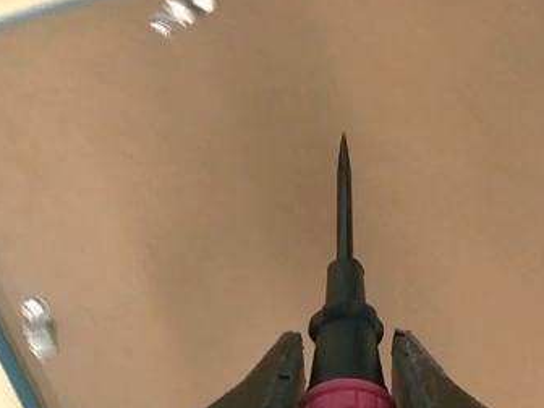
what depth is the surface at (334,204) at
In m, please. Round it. 0.24 metres
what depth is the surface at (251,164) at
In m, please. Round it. 0.24 metres
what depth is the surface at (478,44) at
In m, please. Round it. 0.24 metres
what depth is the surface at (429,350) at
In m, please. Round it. 0.26 metres
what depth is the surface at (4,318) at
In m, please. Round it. 0.24 metres
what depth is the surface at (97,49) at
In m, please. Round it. 0.23 metres
